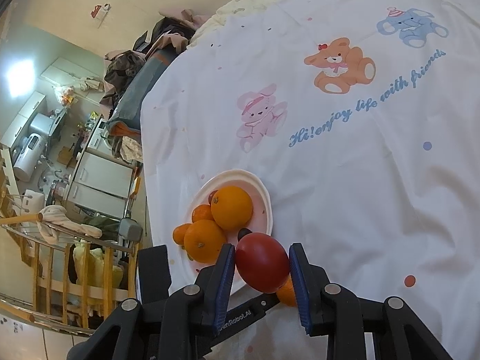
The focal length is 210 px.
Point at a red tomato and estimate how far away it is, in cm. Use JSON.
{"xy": [262, 262], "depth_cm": 11.1}
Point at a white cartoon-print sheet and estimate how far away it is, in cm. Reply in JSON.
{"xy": [373, 173], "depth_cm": 20.5}
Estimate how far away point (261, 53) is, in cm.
42.1
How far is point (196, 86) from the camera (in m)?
0.555
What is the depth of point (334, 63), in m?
0.281
